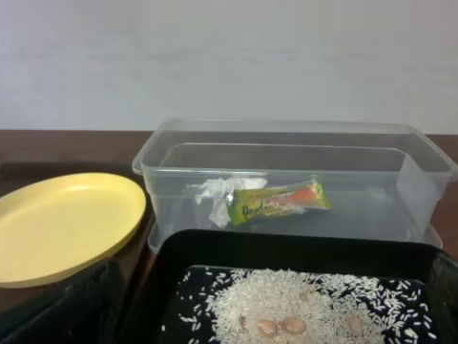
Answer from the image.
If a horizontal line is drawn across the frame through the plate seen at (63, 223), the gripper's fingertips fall below it.
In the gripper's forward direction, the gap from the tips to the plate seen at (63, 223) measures 23.2 centimeters.
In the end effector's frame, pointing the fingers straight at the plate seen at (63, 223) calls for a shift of 24.6 centimeters left and 13.7 centimeters down.
